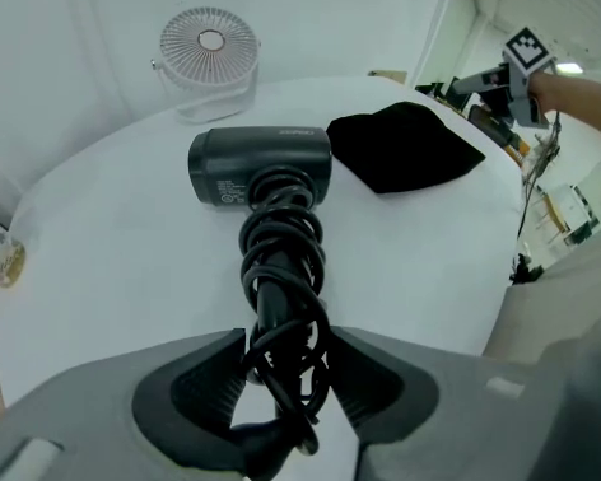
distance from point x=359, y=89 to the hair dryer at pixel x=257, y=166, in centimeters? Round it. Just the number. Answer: 51
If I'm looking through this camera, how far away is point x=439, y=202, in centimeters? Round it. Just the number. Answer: 23
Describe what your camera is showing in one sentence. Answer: A black hair dryer with its cord wrapped around the handle is between the gripper's fingers over a white table, with a small white fan and a black cloth nearby and a person's arm with another device at the upper right.
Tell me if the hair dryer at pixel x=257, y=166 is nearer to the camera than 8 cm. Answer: No.
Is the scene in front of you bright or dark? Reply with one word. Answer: Bright
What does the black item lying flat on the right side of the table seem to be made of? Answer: Soft fabric
